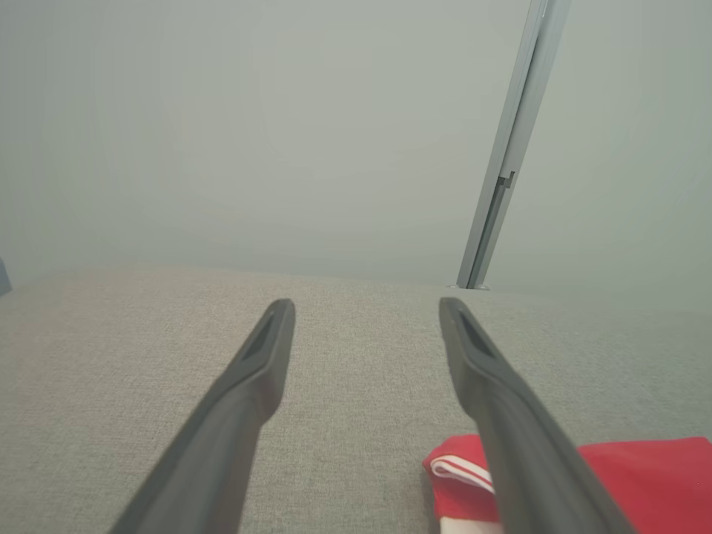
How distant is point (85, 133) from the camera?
0.620 metres

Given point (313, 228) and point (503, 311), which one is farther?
point (313, 228)

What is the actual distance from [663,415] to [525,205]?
0.540m

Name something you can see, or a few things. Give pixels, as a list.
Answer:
- garment (670,483)

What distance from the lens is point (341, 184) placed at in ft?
2.269

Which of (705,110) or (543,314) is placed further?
(705,110)

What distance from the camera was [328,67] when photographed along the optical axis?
612mm

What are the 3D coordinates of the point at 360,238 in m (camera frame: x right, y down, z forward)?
(0.009, -0.057, 0.736)

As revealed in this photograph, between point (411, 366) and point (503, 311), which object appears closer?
point (411, 366)

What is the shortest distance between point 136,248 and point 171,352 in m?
0.497

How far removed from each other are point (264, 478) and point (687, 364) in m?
0.450

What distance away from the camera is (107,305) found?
364 mm

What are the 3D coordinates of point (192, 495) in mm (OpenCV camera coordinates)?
(-25, 35, 54)

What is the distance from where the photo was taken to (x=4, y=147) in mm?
618

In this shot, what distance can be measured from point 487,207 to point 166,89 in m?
0.617

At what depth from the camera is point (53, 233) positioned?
687mm

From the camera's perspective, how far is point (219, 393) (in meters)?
0.071

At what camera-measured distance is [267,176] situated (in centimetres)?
67.4
